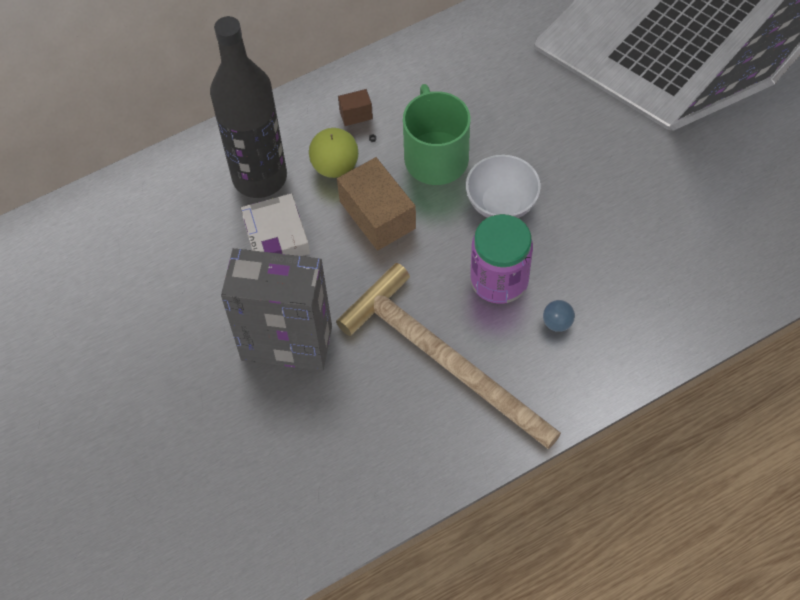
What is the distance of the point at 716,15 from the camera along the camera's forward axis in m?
1.819

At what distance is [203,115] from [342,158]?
0.505 metres

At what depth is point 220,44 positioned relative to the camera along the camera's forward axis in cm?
147.2

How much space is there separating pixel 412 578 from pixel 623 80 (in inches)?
42.54

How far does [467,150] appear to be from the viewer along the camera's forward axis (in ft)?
5.527

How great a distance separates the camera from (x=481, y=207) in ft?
5.505

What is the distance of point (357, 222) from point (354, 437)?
30.2 cm

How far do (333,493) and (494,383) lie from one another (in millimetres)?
234

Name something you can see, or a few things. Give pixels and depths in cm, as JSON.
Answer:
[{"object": "mug", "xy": [436, 127], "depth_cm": 173.6}]

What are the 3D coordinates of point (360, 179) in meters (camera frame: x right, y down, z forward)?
(-0.051, -0.156, 1.647)

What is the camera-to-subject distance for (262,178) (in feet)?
5.468

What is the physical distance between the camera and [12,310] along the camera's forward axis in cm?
163.1

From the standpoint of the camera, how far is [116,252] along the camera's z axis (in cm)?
166.9

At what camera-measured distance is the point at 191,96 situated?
80.38 inches

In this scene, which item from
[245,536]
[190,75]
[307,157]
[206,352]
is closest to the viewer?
[245,536]

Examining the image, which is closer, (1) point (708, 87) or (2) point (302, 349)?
(2) point (302, 349)

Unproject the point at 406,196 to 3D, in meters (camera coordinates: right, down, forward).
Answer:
(0.008, -0.133, 1.632)

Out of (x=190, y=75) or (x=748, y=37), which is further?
(x=190, y=75)
